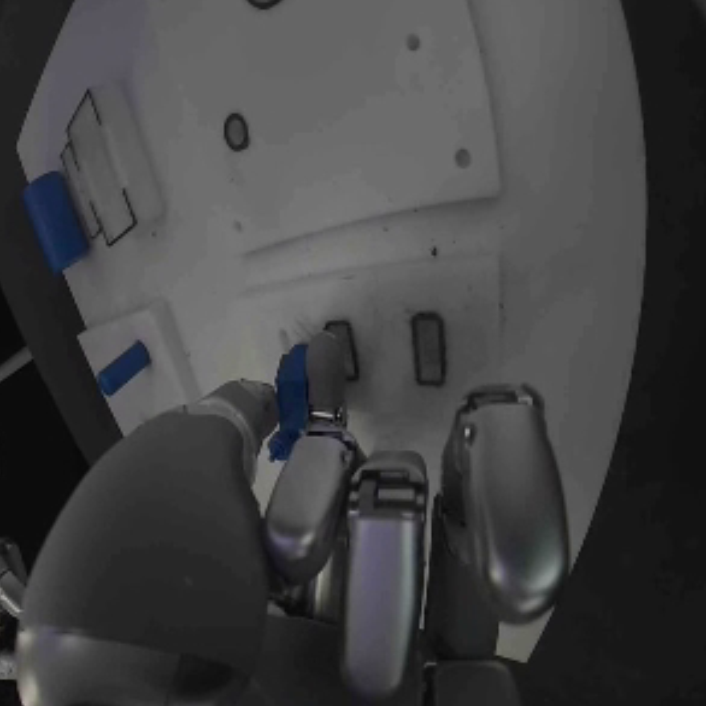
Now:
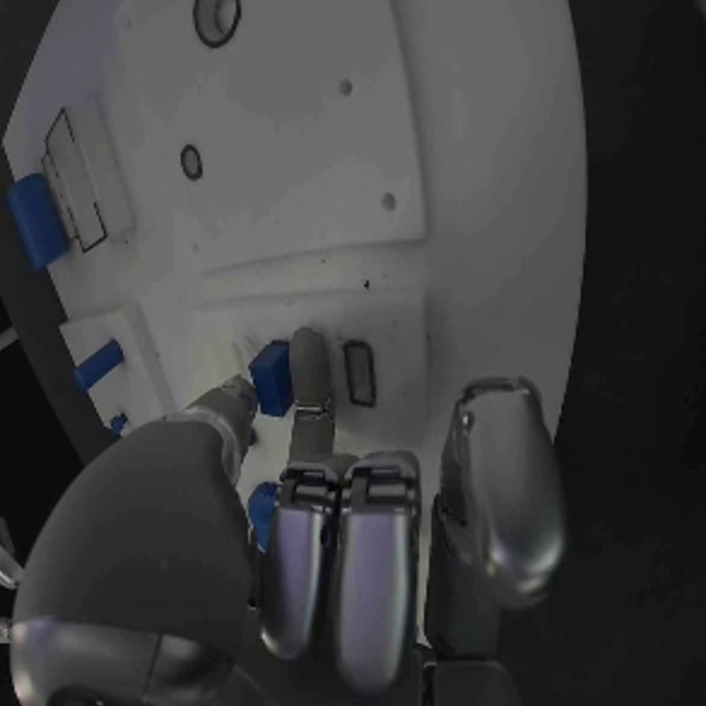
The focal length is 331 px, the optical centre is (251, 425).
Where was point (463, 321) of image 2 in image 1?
[536, 286]
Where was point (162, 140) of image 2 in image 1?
[202, 116]
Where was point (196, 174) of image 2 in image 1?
[241, 145]
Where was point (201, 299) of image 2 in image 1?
[241, 287]
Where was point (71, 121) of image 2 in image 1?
[97, 103]
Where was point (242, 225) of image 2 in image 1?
[294, 195]
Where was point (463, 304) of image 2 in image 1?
[536, 268]
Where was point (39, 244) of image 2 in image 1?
[58, 245]
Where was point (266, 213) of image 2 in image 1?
[323, 179]
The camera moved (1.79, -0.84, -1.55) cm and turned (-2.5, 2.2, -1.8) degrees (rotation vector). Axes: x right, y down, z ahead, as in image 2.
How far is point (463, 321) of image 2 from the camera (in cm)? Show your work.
Same point in image 1: (536, 286)
Lens distortion: too large to triangulate
Estimated depth: about 9.8 cm
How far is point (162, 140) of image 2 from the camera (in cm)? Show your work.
Same point in image 1: (202, 116)
Lens distortion: too large to triangulate
Estimated depth: about 12.5 cm
